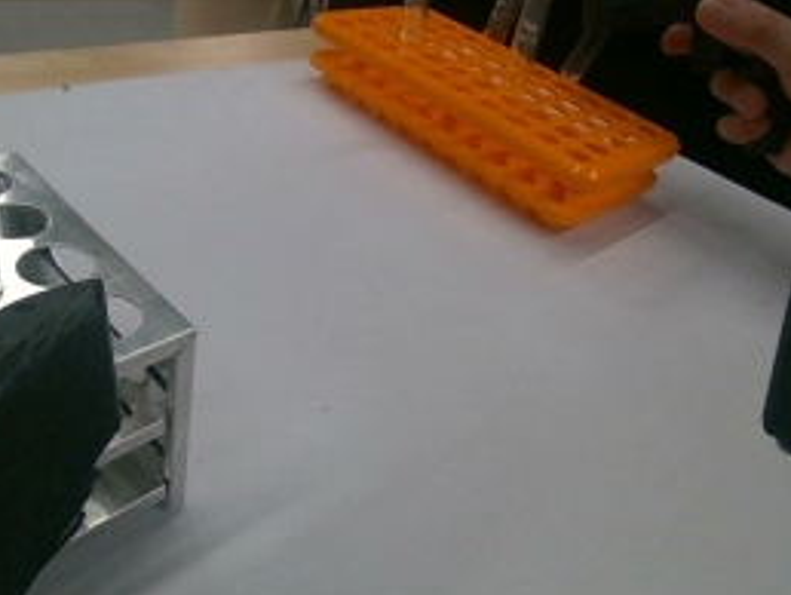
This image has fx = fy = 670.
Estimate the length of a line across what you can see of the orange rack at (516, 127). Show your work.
True span ~ 25.2 cm
Edges: (313, 24), (639, 195)
Span in pixels = sqrt((639 - 313)**2 + (195 - 24)**2) = 368 px
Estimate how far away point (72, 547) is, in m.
0.190
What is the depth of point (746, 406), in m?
0.308
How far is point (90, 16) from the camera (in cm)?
191.3
